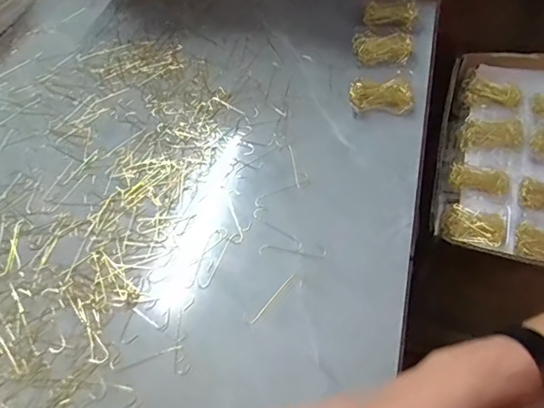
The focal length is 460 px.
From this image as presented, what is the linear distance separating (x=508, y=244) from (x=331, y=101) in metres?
0.268

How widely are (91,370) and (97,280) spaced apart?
0.276ft

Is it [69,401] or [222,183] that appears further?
[222,183]

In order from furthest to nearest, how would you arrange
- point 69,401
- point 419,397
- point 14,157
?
point 14,157
point 69,401
point 419,397

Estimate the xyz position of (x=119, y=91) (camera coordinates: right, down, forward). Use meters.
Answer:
(-0.196, -0.145, 0.602)

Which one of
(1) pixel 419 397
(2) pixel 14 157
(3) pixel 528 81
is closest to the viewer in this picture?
(1) pixel 419 397

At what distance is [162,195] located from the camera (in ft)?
1.632

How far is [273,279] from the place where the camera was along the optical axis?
425 millimetres

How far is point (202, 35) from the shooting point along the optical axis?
651 mm

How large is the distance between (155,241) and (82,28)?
40.2 centimetres

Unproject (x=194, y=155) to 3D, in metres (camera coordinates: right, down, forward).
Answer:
(-0.087, -0.055, 0.524)

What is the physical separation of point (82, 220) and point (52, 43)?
1.070ft

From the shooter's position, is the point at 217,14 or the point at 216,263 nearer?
the point at 216,263

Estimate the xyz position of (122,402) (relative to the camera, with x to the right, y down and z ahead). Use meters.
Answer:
(-0.121, 0.161, 0.381)

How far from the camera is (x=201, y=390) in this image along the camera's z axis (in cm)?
37.7

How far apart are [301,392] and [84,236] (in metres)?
0.268

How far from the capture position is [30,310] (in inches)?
17.18

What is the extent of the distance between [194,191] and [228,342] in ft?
0.564

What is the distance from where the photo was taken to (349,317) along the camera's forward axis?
400 mm

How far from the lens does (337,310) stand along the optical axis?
1.328 ft

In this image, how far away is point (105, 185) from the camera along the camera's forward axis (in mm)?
512

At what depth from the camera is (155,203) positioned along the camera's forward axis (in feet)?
1.612
